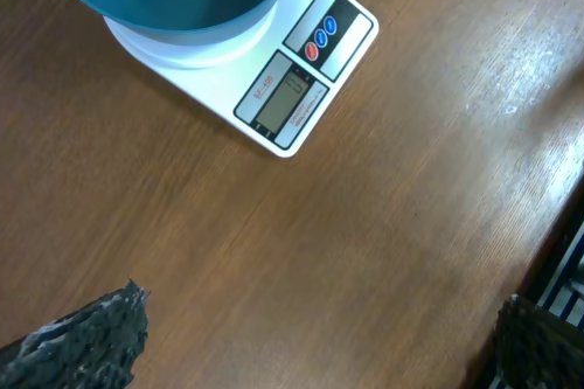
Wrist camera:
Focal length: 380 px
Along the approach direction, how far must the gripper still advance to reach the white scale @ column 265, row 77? 0.253 metres
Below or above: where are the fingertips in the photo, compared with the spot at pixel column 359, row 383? Above
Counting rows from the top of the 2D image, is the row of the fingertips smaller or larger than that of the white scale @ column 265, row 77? Larger
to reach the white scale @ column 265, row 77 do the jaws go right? No
